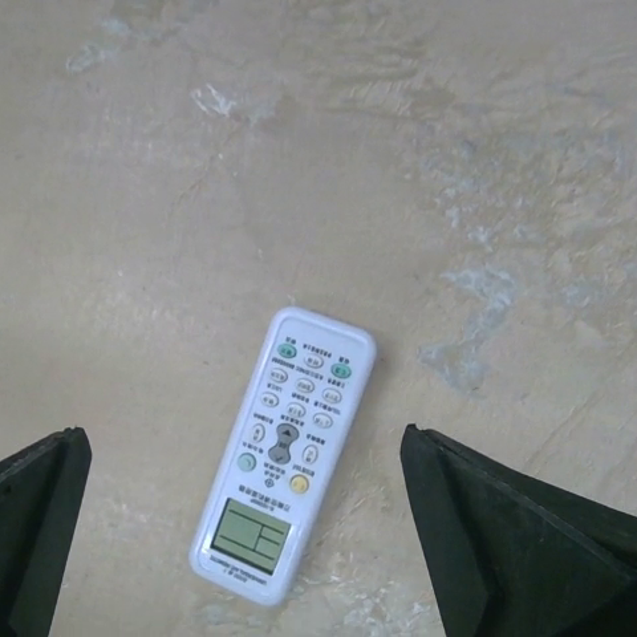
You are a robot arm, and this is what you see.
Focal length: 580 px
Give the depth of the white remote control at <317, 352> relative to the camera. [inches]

Around 10.0 in.

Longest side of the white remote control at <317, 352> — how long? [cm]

around 13.1 cm

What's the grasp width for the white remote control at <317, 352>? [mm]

My estimate is 48 mm.

